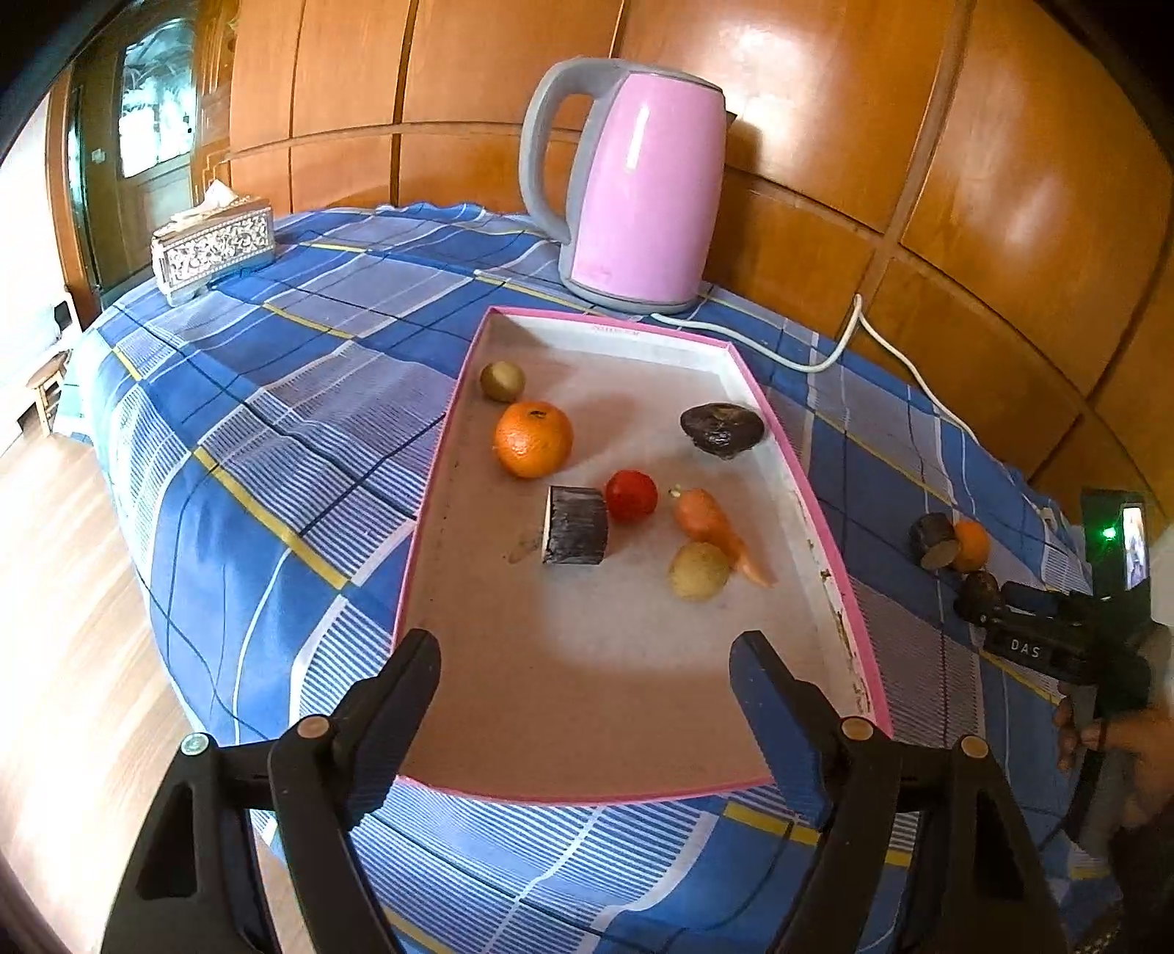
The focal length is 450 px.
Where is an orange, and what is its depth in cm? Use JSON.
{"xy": [536, 435], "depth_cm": 20.8}
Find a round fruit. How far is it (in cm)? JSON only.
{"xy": [629, 494], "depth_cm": 20.8}
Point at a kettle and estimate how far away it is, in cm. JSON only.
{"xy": [633, 233], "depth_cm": 33.8}
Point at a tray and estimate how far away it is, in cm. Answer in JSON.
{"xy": [585, 687], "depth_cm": 16.4}
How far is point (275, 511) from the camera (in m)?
0.190
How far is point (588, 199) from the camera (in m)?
0.329
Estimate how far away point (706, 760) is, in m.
0.150
